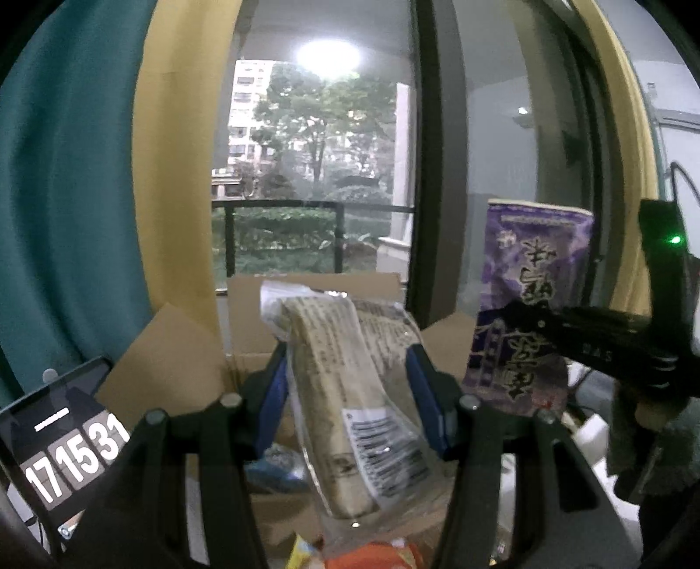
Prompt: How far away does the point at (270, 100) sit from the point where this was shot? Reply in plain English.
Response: I'd estimate 32.6 cm.

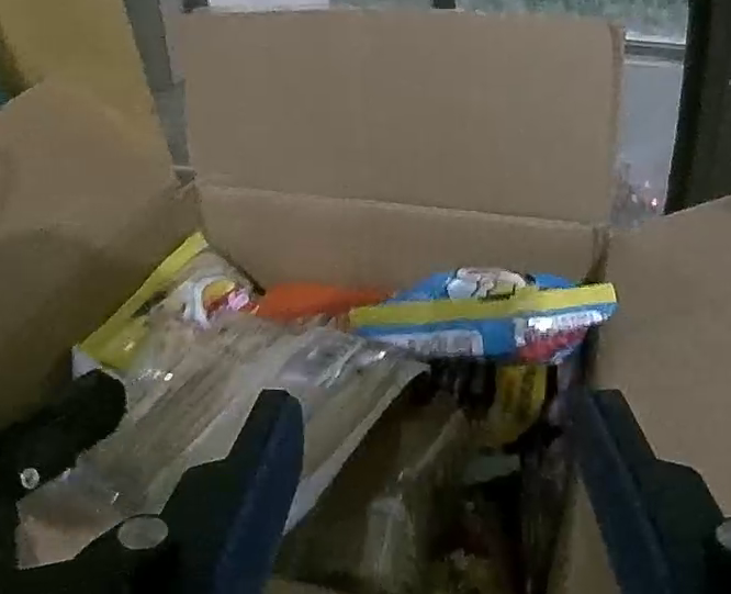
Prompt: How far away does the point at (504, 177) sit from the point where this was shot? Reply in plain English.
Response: I'd estimate 35.7 cm.

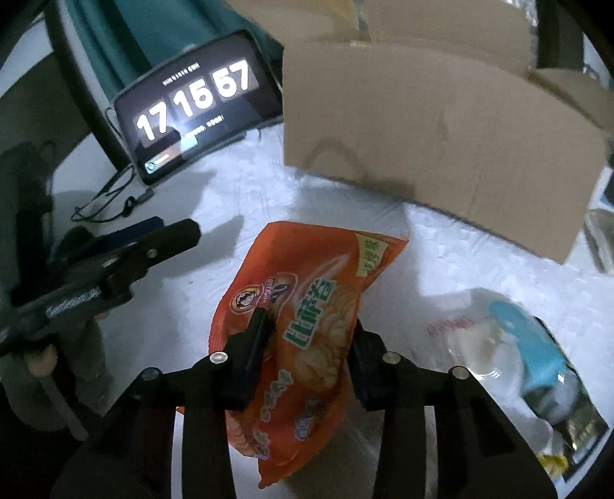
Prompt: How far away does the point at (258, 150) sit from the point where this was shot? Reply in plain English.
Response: I'd estimate 28.0 cm.

